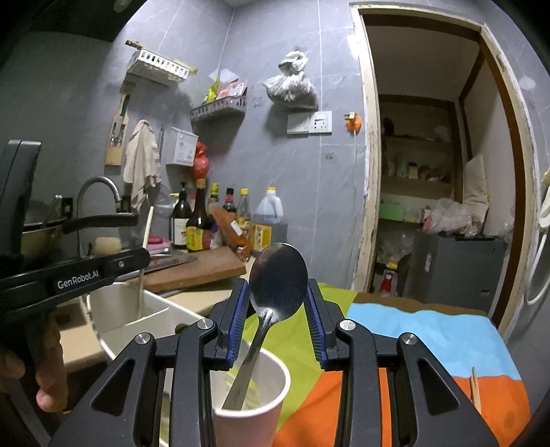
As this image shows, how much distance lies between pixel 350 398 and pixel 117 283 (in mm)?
207

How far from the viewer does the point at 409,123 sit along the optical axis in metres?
1.48

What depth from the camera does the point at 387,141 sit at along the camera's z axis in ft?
5.29

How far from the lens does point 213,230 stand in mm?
737

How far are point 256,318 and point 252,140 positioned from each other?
0.70 meters

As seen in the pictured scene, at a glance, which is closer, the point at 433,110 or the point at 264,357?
the point at 264,357

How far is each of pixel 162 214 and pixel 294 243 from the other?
0.53 metres

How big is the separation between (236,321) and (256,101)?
91.8 centimetres

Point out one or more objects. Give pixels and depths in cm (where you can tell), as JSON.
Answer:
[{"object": "paper cup", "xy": [251, 409]}, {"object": "metal spoon", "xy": [278, 272], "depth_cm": 11.6}]

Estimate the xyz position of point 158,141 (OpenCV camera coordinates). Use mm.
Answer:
(-467, -361, 720)

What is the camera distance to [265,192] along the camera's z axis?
0.80 meters

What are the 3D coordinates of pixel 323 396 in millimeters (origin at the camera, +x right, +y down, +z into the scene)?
(56, 184, 175)

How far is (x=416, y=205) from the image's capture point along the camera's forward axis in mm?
1568

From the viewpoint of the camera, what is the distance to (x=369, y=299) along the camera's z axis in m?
0.41

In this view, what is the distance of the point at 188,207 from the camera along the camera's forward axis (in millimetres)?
770

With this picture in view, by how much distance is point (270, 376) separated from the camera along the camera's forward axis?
96 mm

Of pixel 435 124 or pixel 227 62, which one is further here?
pixel 435 124
